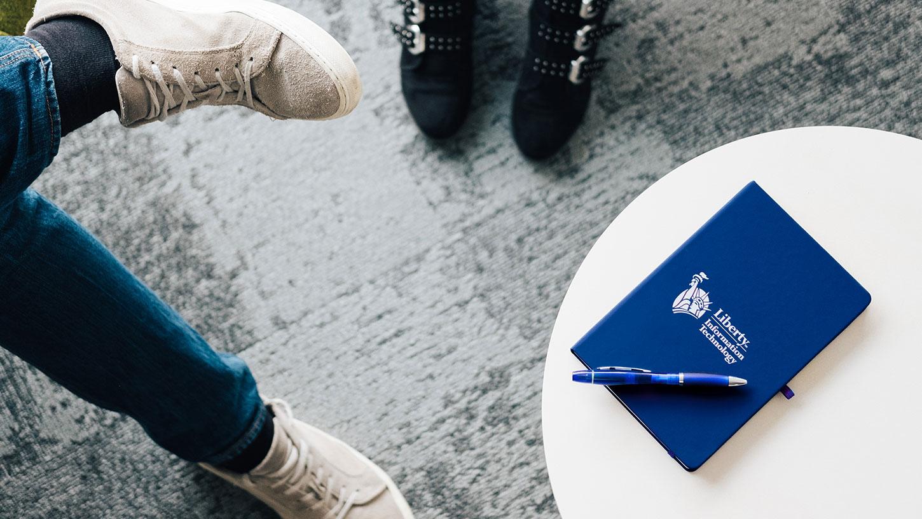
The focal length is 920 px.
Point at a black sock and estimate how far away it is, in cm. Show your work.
Position in the image: (79, 68)
Edge pixels: (65, 16), (92, 119)
Size in the image = √((92 - 65)² + (119 - 16)²) = 106 px
Actual size ≈ 9.5 cm
Depth = focal length · actual size / size in the image = 920 · 9.5 / 106 = 82.5 cm
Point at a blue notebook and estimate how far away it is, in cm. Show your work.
Position in the image: (725, 323)
Edge pixels: (631, 411), (813, 240)
Size in the image = √((813 - 631)² + (411 - 240)²) = 250 px
Actual size ≈ 21.2 cm
Depth = focal length · actual size / size in the image = 920 · 21.2 / 250 = 78.0 cm
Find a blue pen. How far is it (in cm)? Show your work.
Position in the image: (651, 377)
Edge pixels: (573, 375), (745, 381)
Size in the image = √((745 - 573)² + (381 - 375)²) = 172 px
Actual size ≈ 14.2 cm
Depth = focal length · actual size / size in the image = 920 · 14.2 / 172 = 76.0 cm
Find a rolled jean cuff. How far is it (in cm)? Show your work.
Position in the image: (48, 95)
Edge pixels: (34, 40), (56, 154)
Size in the image = √((56 - 34)² + (154 - 40)²) = 116 px
Actual size ≈ 9.8 cm
Depth = focal length · actual size / size in the image = 920 · 9.8 / 116 = 77.7 cm
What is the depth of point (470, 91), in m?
1.167
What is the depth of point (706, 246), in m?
0.785
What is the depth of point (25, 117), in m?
0.743
